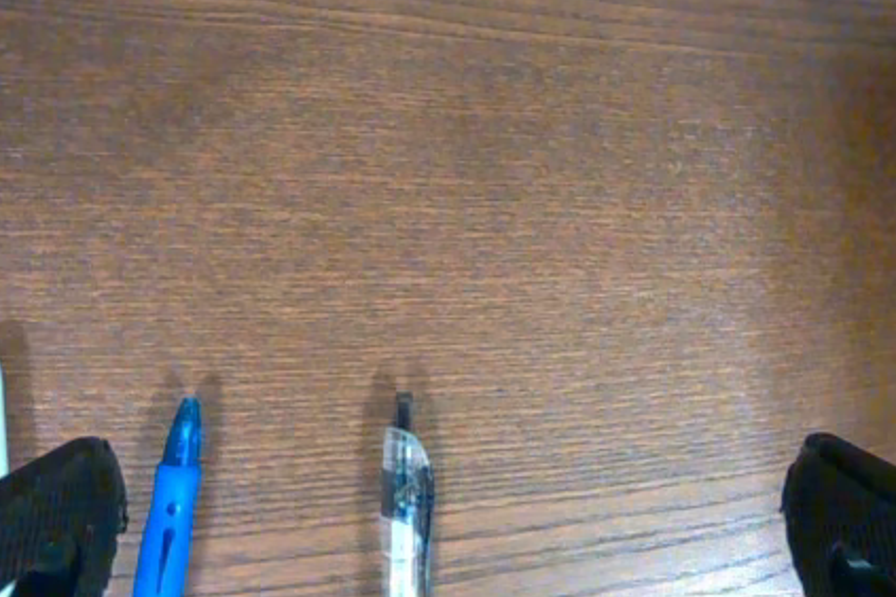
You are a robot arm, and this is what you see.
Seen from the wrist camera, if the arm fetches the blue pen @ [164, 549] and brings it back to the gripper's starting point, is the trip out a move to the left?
Yes.
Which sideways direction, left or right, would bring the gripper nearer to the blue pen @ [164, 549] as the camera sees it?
Left.
